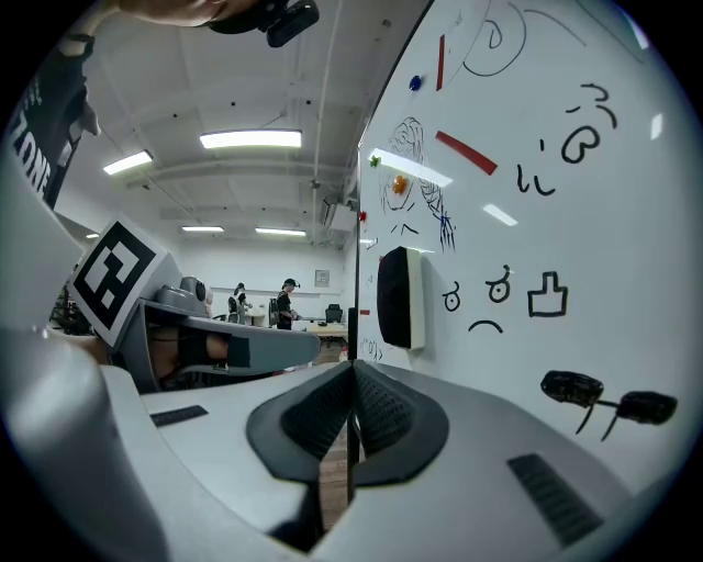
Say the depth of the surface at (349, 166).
2306 millimetres
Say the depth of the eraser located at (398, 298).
176 millimetres
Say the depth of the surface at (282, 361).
92 millimetres
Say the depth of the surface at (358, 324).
402 millimetres
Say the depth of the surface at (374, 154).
362 millimetres
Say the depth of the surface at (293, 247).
4580 millimetres
